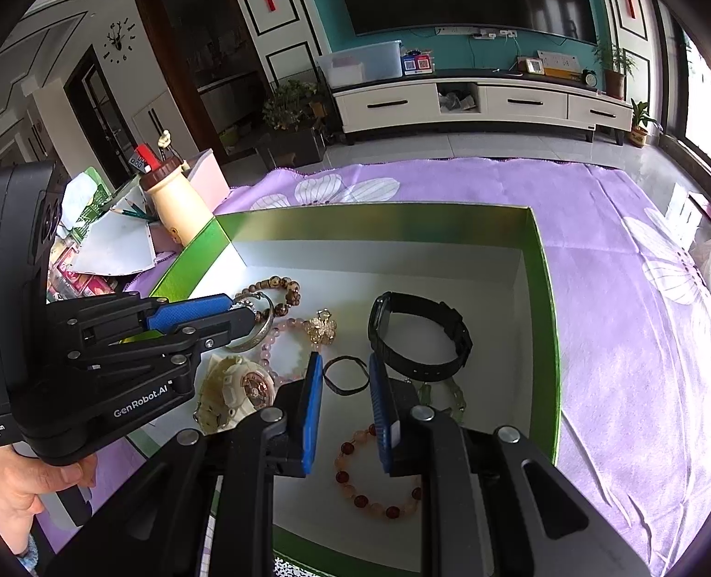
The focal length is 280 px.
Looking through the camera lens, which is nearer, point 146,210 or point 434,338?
point 434,338

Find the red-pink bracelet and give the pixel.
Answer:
(375, 472)

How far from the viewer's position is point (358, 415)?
0.17 metres

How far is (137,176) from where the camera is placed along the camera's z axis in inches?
15.85

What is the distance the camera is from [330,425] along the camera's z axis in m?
0.17

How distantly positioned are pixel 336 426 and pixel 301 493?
50 mm

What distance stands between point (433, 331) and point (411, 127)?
66.72 inches

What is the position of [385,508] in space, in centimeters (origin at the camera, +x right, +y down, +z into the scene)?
(1.8, 12.2, 12.2)

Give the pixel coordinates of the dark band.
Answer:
(345, 380)

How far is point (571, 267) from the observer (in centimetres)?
19.7

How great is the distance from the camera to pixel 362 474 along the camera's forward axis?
0.456ft

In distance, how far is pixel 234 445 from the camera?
0.06 m

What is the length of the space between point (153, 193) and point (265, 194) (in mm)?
184

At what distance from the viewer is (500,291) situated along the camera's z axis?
0.650 feet

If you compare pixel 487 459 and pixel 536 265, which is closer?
pixel 487 459

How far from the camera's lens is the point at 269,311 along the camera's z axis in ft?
0.76

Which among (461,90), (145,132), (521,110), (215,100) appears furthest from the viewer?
(215,100)

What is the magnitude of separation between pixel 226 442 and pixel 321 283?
0.19 meters

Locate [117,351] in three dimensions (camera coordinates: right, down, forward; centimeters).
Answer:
(-9.9, 2.7, 8.5)
